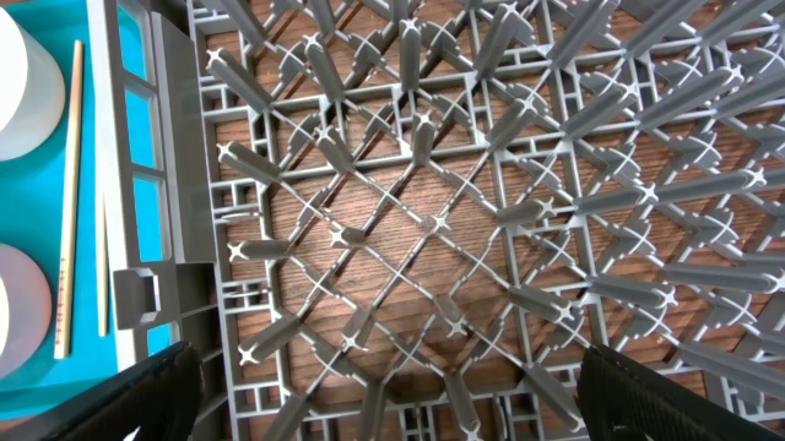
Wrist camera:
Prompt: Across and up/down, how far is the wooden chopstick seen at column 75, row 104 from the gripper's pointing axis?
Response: Move 241 mm to the left and 25 mm up.

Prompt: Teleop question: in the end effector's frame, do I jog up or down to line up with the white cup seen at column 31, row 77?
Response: For pointing at the white cup seen at column 31, row 77, the required vertical shift in the gripper's own frame is up.

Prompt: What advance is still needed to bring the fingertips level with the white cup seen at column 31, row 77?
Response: Approximately 207 mm.

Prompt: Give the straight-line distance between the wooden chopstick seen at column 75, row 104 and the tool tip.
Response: About 339 mm straight-line.

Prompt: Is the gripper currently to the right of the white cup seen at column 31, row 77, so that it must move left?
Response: yes

